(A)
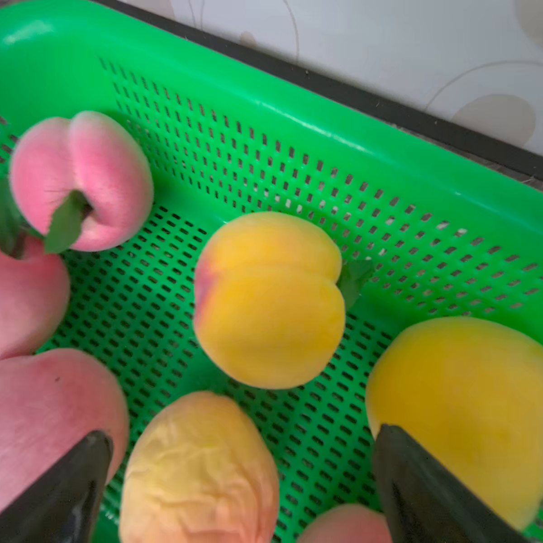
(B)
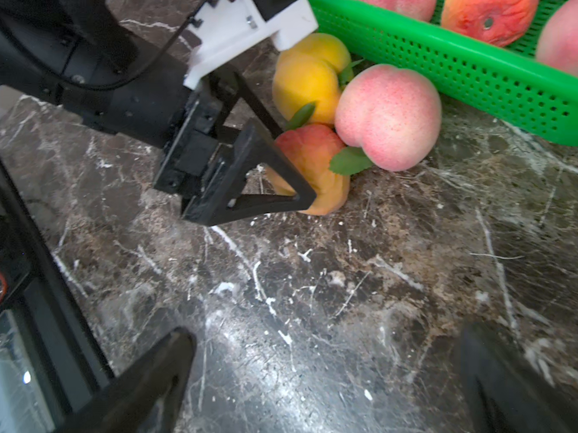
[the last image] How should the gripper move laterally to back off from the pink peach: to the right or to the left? left
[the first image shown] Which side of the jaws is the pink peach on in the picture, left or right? left
